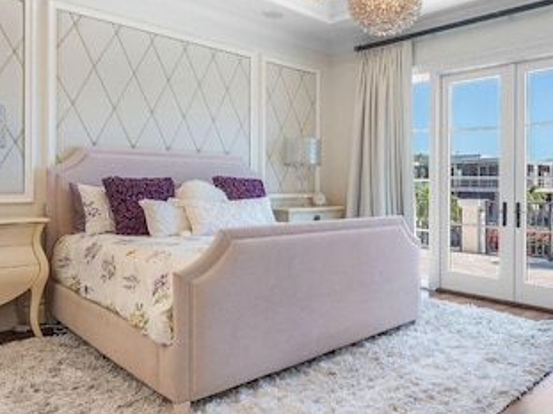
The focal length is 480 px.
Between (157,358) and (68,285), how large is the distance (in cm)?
133

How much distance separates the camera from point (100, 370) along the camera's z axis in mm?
2881

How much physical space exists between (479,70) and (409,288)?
2255mm

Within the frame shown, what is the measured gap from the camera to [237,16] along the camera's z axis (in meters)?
4.70

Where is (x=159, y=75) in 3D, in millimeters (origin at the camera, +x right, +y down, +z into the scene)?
(-969, -1138, 4339)

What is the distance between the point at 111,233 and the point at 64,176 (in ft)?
1.97

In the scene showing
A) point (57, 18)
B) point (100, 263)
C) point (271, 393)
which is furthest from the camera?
point (57, 18)

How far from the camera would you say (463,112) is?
437 cm

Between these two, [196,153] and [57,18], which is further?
[196,153]

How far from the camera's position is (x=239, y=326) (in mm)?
2418

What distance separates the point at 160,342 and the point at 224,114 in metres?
2.84

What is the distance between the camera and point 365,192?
5.04 metres

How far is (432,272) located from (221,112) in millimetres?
2572

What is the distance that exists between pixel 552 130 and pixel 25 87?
13.3 feet

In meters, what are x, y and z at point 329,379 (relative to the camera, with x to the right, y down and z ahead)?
(0.30, 0.91, 2.59)

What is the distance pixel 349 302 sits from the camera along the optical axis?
289 centimetres

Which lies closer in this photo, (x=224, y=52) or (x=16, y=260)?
(x=16, y=260)

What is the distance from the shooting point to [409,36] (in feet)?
15.1

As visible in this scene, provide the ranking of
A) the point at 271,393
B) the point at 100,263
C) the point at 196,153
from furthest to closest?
the point at 196,153, the point at 100,263, the point at 271,393

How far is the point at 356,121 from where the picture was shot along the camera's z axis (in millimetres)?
5068

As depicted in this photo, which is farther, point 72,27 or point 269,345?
point 72,27

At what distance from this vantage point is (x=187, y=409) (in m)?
2.31

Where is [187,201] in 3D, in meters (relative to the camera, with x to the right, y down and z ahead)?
(-0.62, -0.05, 3.74)
